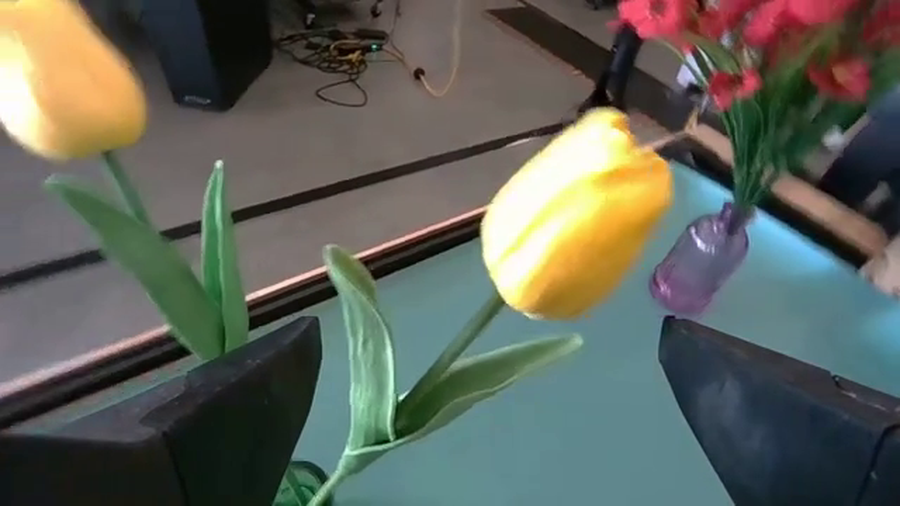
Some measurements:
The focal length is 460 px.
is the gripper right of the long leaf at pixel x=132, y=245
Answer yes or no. yes
